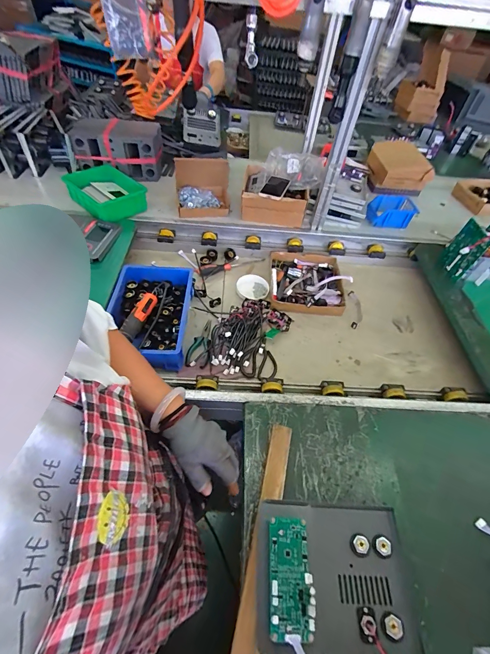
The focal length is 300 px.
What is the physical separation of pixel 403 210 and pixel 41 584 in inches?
49.25

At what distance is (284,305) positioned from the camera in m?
0.90

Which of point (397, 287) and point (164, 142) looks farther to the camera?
point (164, 142)

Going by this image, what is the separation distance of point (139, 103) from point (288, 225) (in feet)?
2.52

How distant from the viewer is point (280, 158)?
1104 mm

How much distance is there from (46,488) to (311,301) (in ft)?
2.62

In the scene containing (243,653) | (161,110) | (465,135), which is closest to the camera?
(243,653)

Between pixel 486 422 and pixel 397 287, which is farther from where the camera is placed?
pixel 397 287

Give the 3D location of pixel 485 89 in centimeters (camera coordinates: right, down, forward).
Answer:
(151.7, -149.5, 191.6)

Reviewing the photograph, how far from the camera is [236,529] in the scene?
3.751 feet

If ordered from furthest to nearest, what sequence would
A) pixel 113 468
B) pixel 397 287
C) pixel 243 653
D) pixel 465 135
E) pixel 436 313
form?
pixel 465 135, pixel 397 287, pixel 436 313, pixel 243 653, pixel 113 468

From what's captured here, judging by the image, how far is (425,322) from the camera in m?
0.93

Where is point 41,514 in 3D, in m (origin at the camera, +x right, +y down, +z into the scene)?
(-0.136, 0.125, 0.203)

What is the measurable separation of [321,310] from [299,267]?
0.20 m

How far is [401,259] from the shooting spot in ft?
3.51

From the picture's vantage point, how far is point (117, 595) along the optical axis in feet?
0.74

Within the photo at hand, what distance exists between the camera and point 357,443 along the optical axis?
0.60 metres

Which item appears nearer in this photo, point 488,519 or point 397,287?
point 488,519

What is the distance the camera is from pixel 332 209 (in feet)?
3.51

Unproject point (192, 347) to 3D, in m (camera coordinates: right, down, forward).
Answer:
(-0.140, 0.055, 0.804)

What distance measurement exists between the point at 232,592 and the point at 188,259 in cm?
111.8

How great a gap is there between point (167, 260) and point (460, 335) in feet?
3.02

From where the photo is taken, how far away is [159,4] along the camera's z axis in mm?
959
